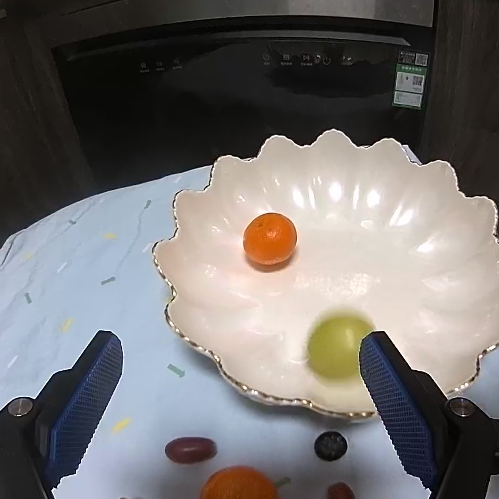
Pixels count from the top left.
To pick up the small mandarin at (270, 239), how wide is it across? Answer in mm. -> ~45 mm.
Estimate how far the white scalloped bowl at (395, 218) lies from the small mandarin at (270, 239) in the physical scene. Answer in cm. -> ~13.9 cm.
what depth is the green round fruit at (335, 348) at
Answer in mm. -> ~207 mm.
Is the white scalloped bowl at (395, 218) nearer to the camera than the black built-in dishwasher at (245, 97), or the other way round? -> The white scalloped bowl.
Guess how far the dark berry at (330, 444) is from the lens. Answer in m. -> ~0.196 m.
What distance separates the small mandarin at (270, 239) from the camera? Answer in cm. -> ~28.6 cm.
